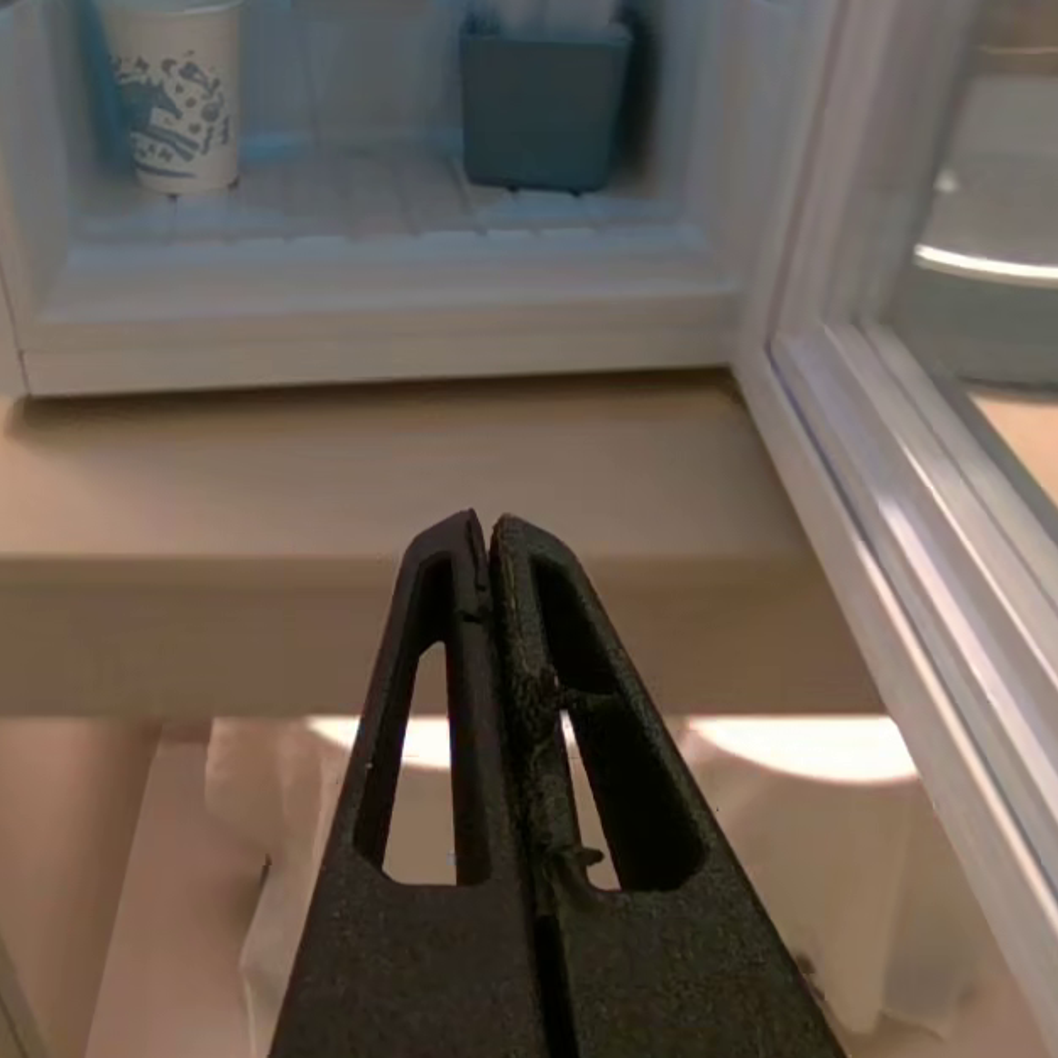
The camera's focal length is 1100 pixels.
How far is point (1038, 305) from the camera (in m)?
0.503
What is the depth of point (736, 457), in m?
0.476
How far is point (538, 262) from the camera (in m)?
0.502
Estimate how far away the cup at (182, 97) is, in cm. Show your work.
Actual size ~ 5.9 cm
Opposite edges: (119, 97), (239, 97)
Size in pixels = 239 - 119 = 120 px
Depth = focal length * actual size / size in pixels = 1100 * 5.9 / 120 = 54.1 cm
